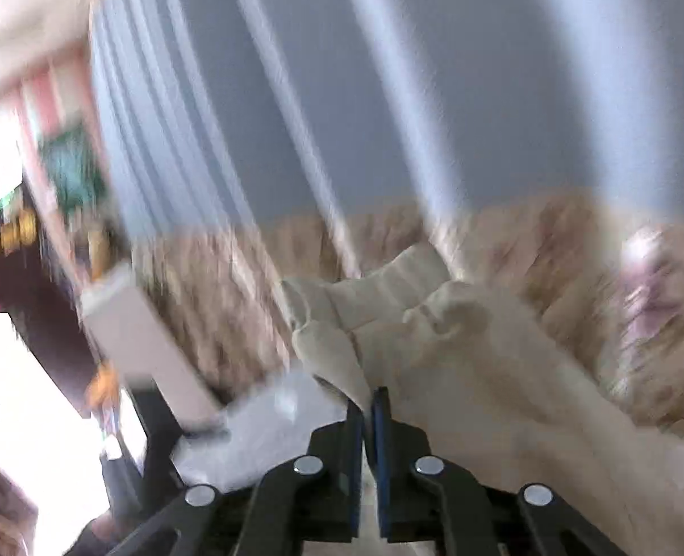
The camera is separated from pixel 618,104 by 227 mm.
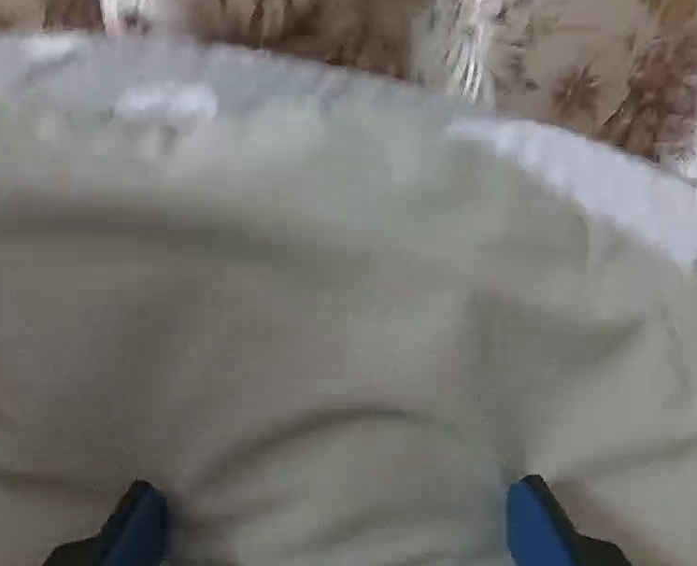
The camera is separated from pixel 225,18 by 356 mm.
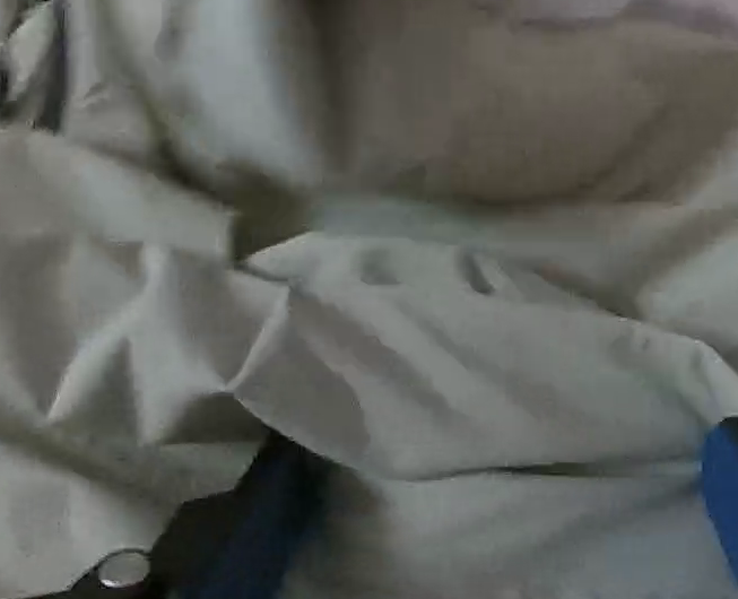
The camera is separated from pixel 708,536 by 100 mm.
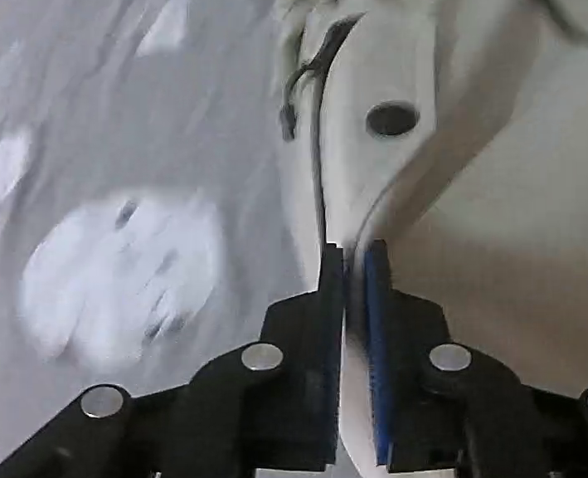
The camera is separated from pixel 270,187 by 266 mm.
